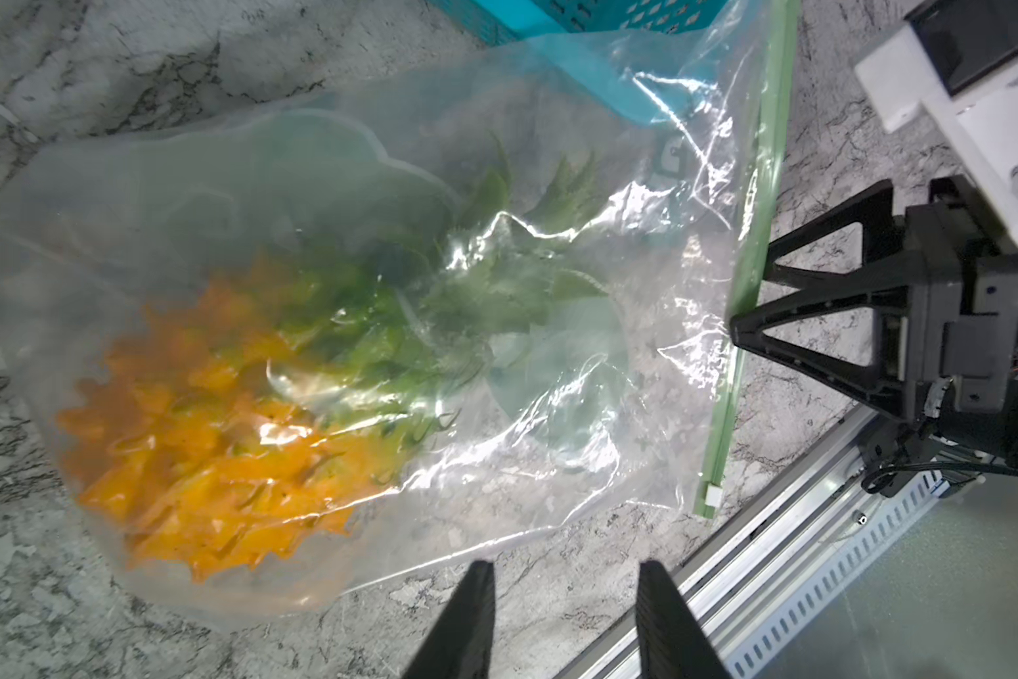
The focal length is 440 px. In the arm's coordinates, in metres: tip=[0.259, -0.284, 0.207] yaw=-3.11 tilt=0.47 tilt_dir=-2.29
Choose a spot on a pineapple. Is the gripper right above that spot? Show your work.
Pineapple: pixel (207, 449)
Going straight down, the gripper lands at: (457, 377)
Offset right in the picture ≈ -0.098 m
Offset up in the picture ≈ 0.004 m
Picture right, in the arm's axes = (cos(yaw), sin(yaw)) = (cos(-3.11), sin(-3.11)) = (-1.000, -0.032)
Picture up, in the arm's axes = (-sin(yaw), cos(yaw)) = (0.032, -1.000)
Move = offset right · picture right + offset up · picture up = -0.098 · (-1.000, -0.032) + 0.004 · (0.032, -1.000) = (0.098, -0.001) m
Target = tip + move = (0.259, -0.284) + (0.098, -0.001) = (0.357, -0.285) m
Length of the move = √(0.098² + (-0.001)²) = 0.098 m
Lined up (within 0.02 m)? 0.098 ≥ 0.02, so no
